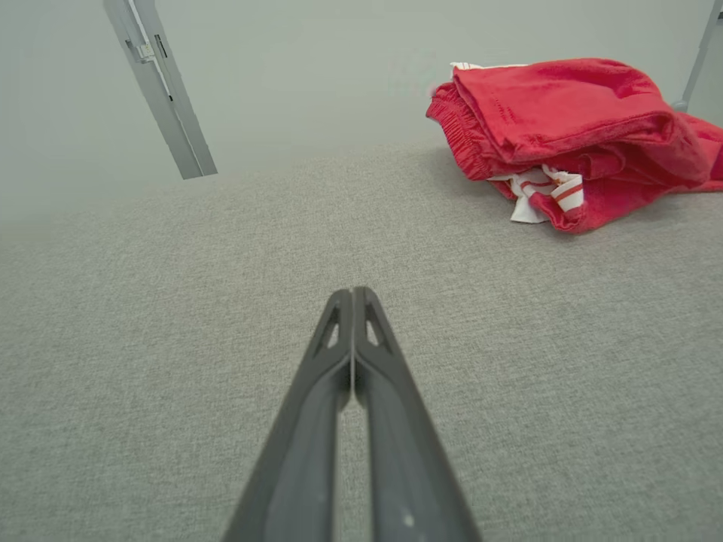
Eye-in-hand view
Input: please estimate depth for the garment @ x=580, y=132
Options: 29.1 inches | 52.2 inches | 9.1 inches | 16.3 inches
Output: 9.1 inches
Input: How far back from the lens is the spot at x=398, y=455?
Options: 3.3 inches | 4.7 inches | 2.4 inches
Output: 2.4 inches
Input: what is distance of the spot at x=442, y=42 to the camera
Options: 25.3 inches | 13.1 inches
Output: 25.3 inches
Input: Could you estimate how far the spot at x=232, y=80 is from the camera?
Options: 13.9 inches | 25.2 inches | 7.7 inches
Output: 25.2 inches
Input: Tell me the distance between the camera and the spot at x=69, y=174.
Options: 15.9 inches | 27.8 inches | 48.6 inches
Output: 27.8 inches
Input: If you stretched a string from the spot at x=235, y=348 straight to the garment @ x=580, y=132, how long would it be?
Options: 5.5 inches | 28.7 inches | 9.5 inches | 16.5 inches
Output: 9.5 inches
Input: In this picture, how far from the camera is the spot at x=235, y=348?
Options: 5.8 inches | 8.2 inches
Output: 8.2 inches
